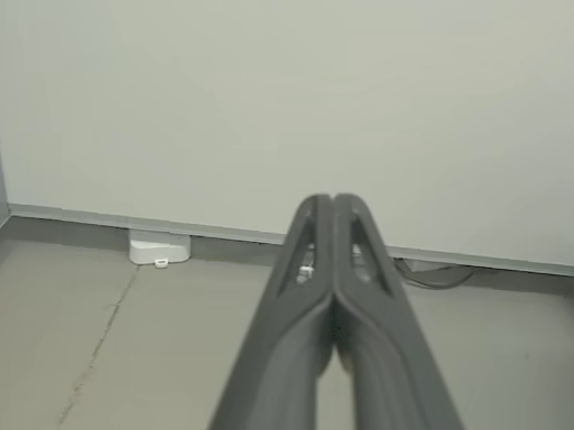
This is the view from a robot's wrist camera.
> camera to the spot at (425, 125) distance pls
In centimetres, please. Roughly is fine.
I'd say 75 cm.
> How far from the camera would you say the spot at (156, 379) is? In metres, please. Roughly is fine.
Around 0.72 m.
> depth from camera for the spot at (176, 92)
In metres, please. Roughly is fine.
0.74 m from the camera.
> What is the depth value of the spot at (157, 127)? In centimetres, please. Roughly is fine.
The spot at (157, 127) sits about 77 cm away.
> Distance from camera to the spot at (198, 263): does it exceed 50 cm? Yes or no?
Yes.
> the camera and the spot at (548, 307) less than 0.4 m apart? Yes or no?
No.
